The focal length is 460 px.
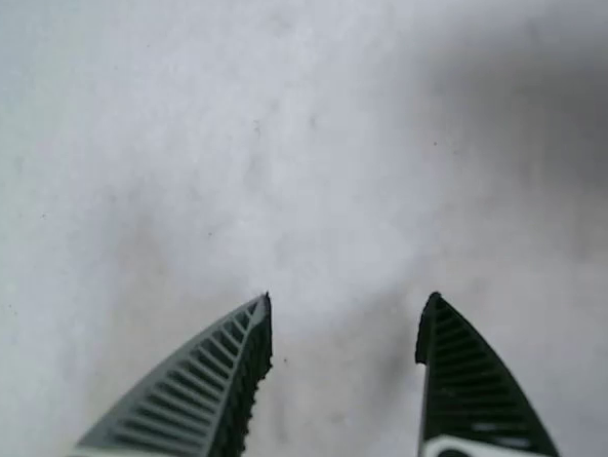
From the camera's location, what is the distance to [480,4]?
0.144 metres

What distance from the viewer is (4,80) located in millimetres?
223

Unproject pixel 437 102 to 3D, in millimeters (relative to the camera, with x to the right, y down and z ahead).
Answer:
(41, -39, 144)

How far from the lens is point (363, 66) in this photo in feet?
0.520

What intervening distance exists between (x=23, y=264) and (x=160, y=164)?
0.249 feet

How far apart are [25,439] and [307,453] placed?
0.385 ft

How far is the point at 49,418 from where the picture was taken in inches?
6.99

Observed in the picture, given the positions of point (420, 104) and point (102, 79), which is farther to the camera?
point (102, 79)

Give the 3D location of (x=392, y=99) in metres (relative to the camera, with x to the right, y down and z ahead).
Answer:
(0.029, -0.042, 0.151)

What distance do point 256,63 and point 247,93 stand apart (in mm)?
12

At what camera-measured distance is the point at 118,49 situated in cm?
20.1

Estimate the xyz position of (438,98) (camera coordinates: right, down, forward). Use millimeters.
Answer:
(41, -40, 144)

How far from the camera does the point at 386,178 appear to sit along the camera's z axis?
14.8 centimetres

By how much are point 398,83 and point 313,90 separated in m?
0.031

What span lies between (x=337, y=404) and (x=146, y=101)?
139 millimetres

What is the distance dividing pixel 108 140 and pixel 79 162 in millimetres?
17

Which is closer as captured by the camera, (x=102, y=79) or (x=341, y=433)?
(x=341, y=433)

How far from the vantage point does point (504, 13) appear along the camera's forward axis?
0.141 m

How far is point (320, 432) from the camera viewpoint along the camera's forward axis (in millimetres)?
143

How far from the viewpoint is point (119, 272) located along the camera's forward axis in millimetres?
180
